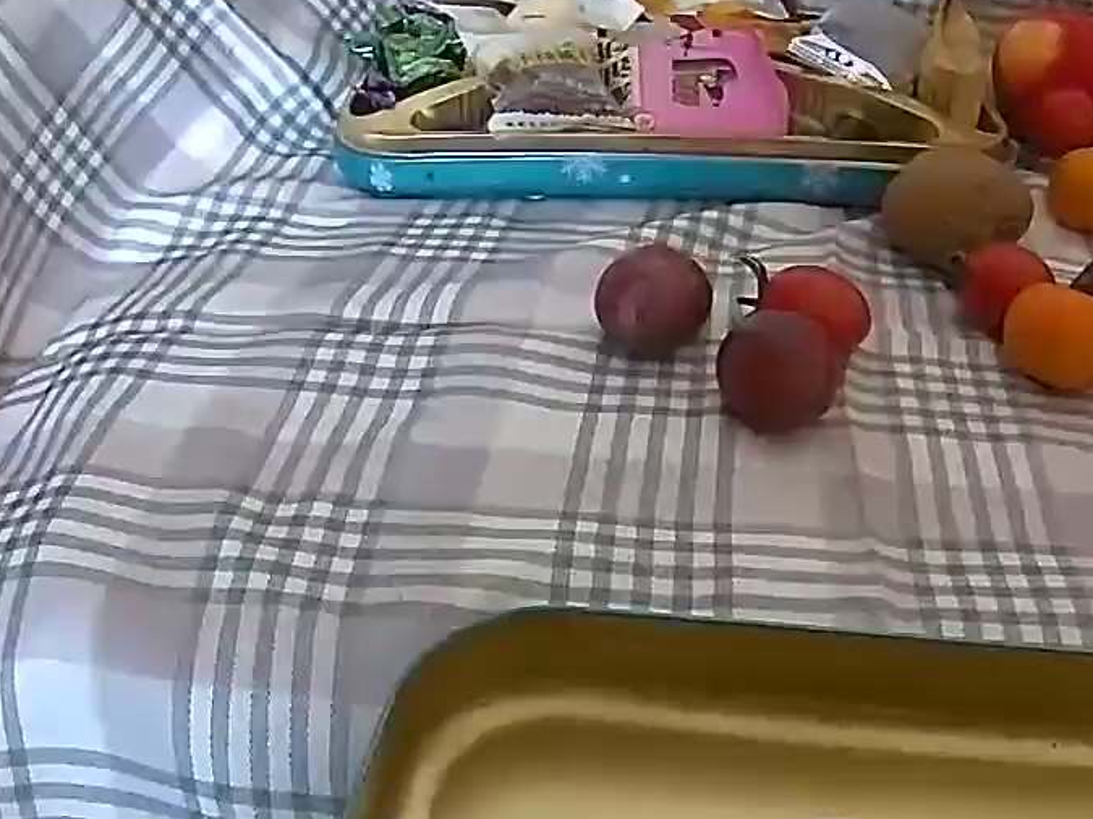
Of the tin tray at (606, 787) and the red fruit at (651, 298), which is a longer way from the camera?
The red fruit.
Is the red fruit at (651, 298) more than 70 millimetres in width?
No.
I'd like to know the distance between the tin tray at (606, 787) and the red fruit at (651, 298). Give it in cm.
17.3 centimetres.
